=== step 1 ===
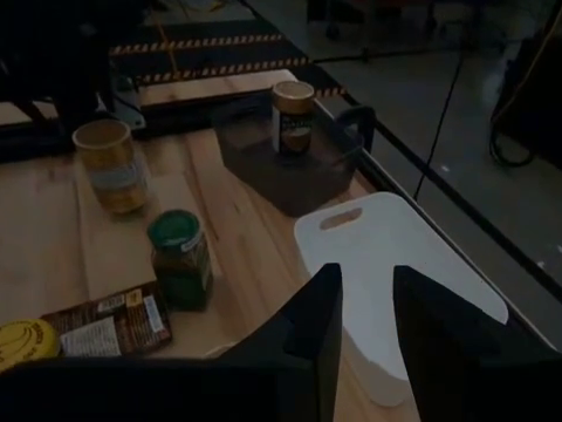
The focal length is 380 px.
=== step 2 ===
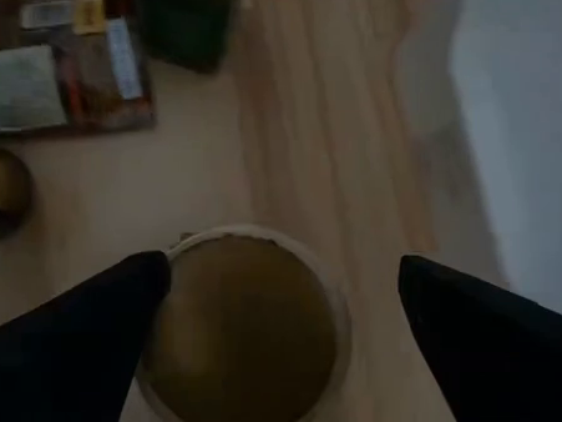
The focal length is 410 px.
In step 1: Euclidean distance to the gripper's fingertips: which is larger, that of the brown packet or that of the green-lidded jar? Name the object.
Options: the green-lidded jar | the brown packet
the brown packet
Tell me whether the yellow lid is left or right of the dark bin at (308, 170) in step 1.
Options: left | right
left
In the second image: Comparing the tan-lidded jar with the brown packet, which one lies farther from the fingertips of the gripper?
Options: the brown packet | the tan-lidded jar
the brown packet
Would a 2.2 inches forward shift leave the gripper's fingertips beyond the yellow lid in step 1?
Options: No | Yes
No
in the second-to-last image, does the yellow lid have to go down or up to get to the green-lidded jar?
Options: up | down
up
